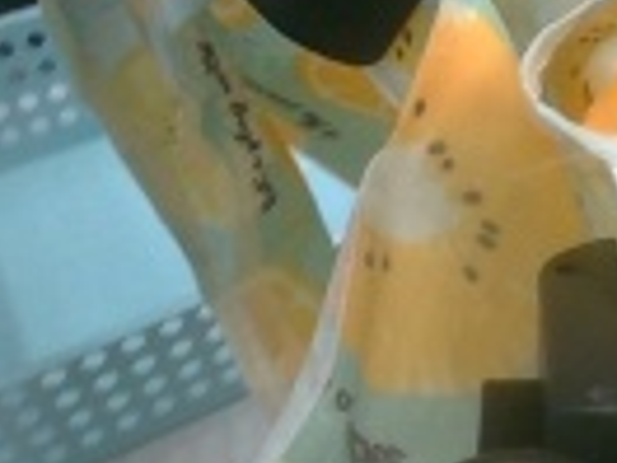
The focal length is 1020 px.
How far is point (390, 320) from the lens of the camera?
0.130 m

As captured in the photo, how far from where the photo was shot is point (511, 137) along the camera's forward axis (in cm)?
12.2

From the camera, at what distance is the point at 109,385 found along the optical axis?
16.00 inches

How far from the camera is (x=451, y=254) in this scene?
0.412 ft

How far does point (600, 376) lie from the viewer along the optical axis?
0.080 m

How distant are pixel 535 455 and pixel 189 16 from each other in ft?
0.382

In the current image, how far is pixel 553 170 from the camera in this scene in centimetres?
12.1

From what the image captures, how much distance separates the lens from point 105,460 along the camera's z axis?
444 mm

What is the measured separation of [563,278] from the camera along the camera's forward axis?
103mm

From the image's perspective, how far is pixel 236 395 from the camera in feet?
1.477

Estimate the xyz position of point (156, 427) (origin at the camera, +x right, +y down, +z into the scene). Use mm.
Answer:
(-60, 82, 443)

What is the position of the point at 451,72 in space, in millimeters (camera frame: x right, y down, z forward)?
(17, -19, 122)

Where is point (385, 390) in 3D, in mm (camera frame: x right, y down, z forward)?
(10, 21, 132)
